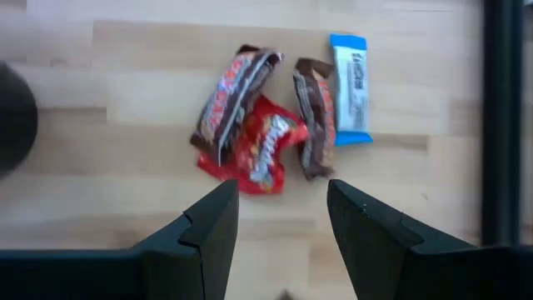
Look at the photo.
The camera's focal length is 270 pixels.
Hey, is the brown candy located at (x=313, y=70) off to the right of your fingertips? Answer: Yes
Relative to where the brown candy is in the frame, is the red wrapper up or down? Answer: Down
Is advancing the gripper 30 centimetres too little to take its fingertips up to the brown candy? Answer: No
